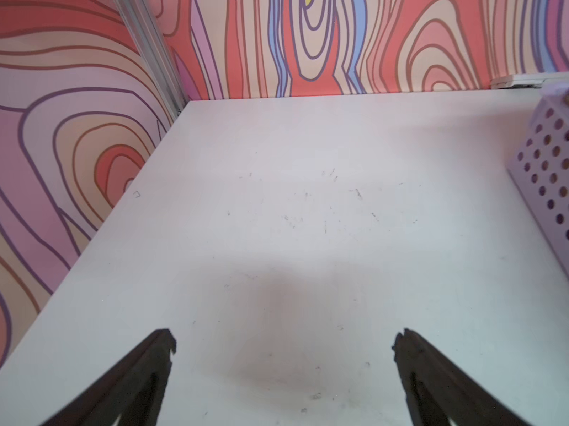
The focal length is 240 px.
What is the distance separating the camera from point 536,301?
18.8cm

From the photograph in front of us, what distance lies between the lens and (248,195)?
0.285 metres

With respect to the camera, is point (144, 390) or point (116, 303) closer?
point (144, 390)

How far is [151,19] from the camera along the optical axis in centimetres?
37.5

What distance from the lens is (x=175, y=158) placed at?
0.352m

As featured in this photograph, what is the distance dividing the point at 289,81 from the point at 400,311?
0.383 m

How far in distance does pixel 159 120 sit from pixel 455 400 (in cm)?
50.6

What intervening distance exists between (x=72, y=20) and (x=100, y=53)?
41mm

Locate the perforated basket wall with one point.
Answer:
(567,206)

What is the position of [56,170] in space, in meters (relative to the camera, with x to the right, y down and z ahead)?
(-0.278, -0.049, 0.286)

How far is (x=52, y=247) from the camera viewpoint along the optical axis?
0.286 meters

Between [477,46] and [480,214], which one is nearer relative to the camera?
[480,214]

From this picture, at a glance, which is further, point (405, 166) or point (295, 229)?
point (405, 166)

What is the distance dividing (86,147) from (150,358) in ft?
1.139

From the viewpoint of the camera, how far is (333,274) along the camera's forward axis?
0.218 meters

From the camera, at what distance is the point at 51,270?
28.6cm

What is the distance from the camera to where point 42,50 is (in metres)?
0.264

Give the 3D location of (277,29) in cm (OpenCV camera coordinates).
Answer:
(-1.1, -27.0, 37.0)
